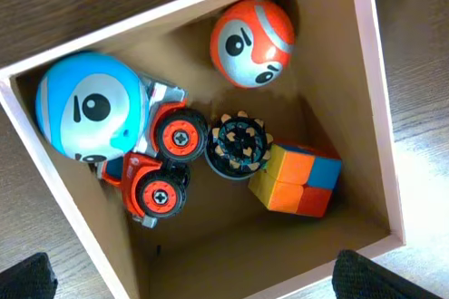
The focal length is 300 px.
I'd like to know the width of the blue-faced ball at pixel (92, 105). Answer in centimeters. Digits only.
5.3
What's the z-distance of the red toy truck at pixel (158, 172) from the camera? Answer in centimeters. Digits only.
20.0
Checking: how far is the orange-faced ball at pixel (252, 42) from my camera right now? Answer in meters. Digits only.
0.187
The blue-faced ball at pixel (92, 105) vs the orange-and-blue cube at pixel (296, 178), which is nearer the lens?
blue-faced ball
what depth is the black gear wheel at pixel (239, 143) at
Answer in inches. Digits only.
9.2
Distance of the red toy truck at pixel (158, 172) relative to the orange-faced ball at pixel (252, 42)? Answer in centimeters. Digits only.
10.5
